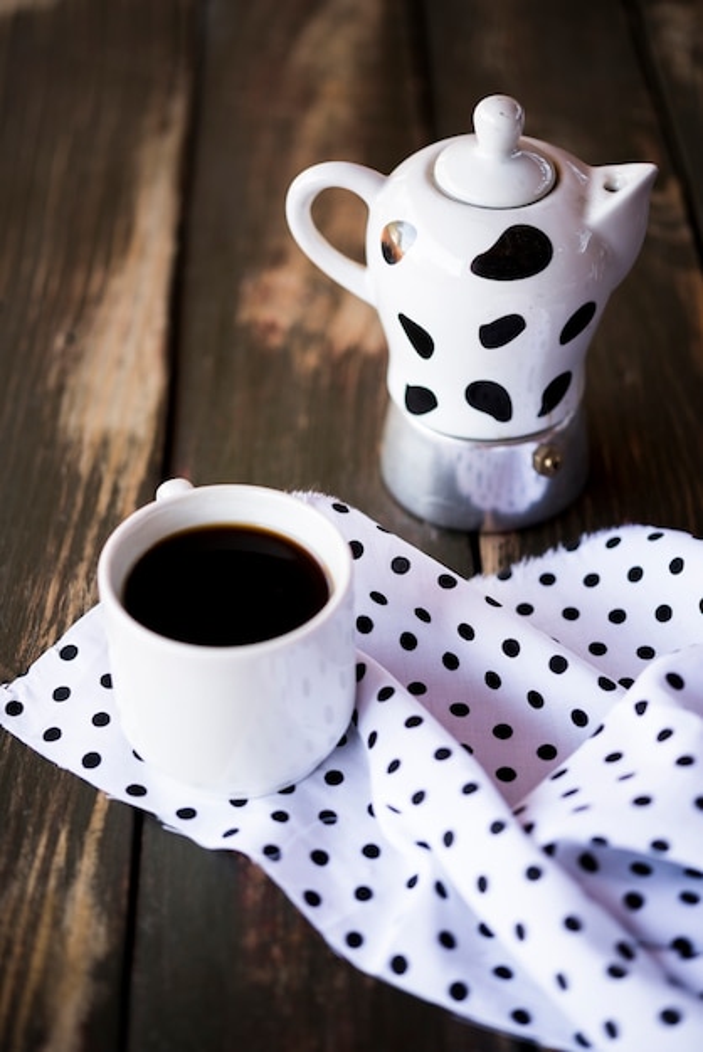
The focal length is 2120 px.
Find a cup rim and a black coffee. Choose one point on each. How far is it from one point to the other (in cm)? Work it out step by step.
Cup rim: at (199, 499), depth ≈ 72.8 cm
Black coffee: at (224, 585), depth ≈ 71.1 cm
Gap across the image ≈ 3.1 cm
Depth gap = 72.8 − 71.1 = 1.7 cm
Distance = √(gap across the image² + depth gap²) = √(3.1² + 1.7²) = 3.5 cm
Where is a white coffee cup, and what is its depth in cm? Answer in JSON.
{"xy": [232, 684], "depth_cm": 67.5}
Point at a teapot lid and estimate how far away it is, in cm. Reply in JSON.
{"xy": [495, 160], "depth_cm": 76.7}
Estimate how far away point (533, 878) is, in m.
0.661
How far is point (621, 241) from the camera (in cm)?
78.3
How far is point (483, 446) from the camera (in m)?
0.822
